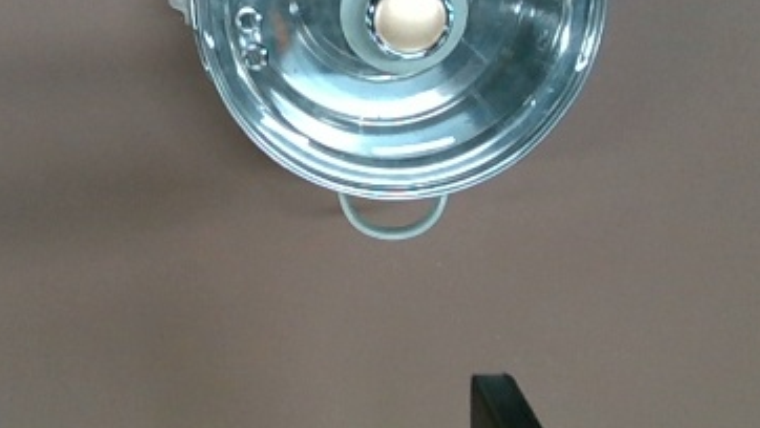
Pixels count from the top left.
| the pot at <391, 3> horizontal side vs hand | Right. |
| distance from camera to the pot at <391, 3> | 42.5 centimeters. |
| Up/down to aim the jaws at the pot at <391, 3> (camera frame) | Up. |
